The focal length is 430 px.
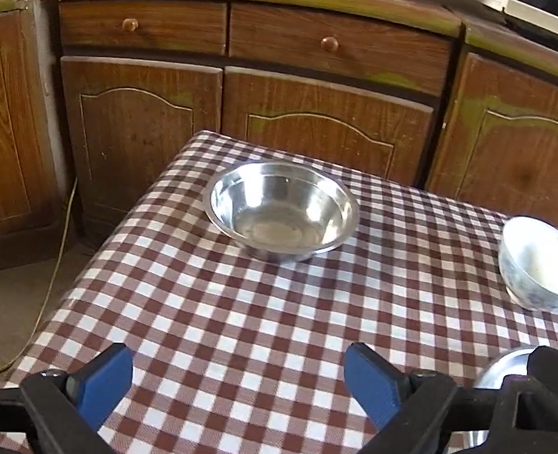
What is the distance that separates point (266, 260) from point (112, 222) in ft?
2.244

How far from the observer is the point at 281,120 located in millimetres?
759

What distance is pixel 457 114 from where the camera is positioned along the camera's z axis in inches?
25.85

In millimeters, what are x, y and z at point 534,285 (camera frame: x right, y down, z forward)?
(273, 57, 394)

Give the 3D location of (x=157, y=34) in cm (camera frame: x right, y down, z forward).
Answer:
(-21.8, -36.1, 71.7)

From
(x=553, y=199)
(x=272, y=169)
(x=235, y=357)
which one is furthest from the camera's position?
(x=553, y=199)

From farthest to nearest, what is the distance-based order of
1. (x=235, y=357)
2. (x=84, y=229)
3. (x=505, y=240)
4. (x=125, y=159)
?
(x=84, y=229)
(x=125, y=159)
(x=505, y=240)
(x=235, y=357)

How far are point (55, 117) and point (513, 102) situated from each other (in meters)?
0.946

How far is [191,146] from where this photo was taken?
64.7 centimetres

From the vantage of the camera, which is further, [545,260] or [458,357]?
[545,260]

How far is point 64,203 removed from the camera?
993 millimetres

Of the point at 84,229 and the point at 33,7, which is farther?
the point at 84,229

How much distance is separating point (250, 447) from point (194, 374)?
8.1 centimetres

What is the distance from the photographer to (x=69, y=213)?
3.322 feet

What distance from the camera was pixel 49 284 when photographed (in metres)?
0.968

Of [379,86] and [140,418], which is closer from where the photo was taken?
[140,418]

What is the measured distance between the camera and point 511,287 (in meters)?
0.431

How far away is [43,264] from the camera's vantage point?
1018 millimetres

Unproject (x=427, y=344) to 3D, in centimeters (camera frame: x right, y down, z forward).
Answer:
(14.9, 11.4, 39.8)

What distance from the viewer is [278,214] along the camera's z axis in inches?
20.31

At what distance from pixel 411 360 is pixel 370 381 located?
0.292 metres

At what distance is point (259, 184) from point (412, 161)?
345mm

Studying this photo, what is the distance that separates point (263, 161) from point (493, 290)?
12.79 inches
